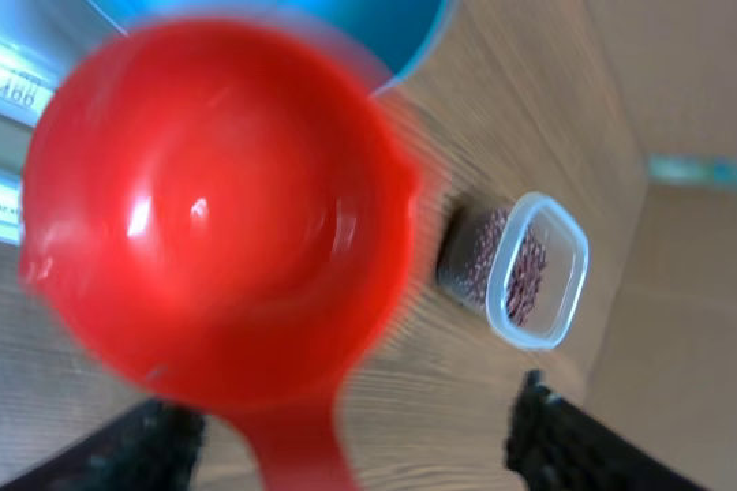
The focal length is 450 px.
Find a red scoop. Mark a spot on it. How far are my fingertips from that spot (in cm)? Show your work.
Where the fingertips would meet: pixel (362, 403), depth: about 9.5 cm
Red scoop: pixel (216, 205), depth: about 9.0 cm
Ahead = object depth - fingertip depth = 9.0 - 9.5 = -0.5 cm
Right of the fingertips: about -3.0 cm
Down from the fingertips: about -4.2 cm
Straight-line distance = sqrt(ahead^2 + right^2 + down^2) = sqrt((-0.5)^2 + (-3.0)^2 + (-4.2)^2) = 5.2 cm
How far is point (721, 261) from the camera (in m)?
0.707
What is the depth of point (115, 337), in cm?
7.9
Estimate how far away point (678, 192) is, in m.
0.773
